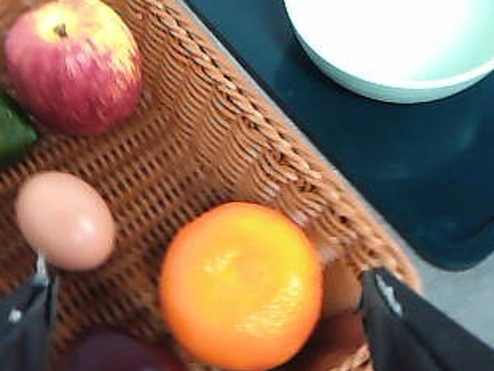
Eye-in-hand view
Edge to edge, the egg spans 0.042 meters.
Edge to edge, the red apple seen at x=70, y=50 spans 0.069 meters.
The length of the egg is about 0.060 meters.
